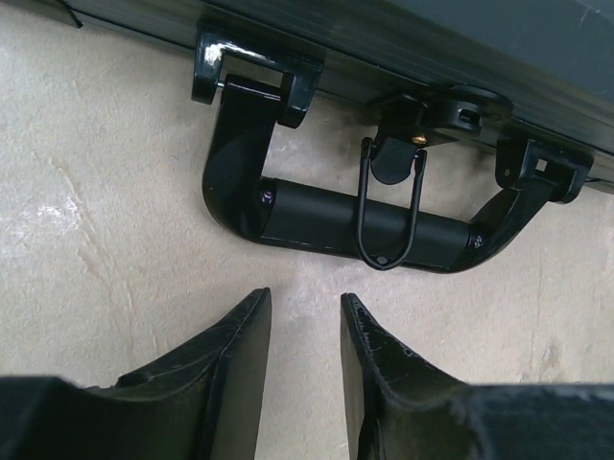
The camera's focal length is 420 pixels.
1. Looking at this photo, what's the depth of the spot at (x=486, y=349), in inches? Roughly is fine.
9
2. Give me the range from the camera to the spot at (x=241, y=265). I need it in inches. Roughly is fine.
7
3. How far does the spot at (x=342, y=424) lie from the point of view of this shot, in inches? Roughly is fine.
8
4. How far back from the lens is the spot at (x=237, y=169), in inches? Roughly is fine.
5
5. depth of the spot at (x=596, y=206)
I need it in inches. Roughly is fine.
9
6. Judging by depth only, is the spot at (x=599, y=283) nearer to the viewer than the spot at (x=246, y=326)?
No
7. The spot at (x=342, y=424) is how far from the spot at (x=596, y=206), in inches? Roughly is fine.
7
